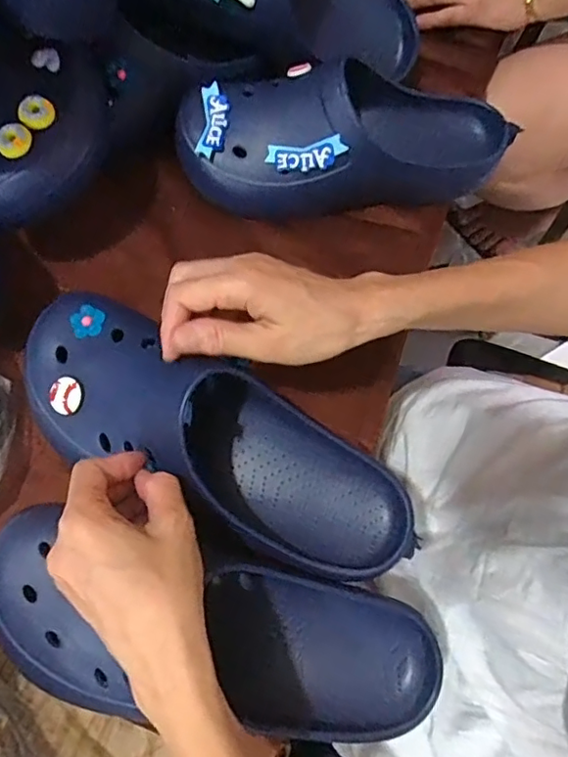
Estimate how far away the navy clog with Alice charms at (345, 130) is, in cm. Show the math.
Endpoints: (179, 158), (512, 124)
Actual size: about 27.7 cm
Apparent size = sqrt((512 - 179)^2 + (158 - 124)^2) = 335 px
Focal length: about 560 px
Depth = focal length * actual size / apparent size = 560 * 27.7 / 335 = 46.3 cm
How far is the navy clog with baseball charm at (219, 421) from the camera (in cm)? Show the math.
Endpoints: (26, 348), (414, 550)
Actual size: about 29.5 cm
Apparent size = sqrt((414 - 26)^2 + (550 - 348)^2) = 437 px
Depth = focal length * actual size / apparent size = 560 * 29.5 / 437 = 37.8 cm
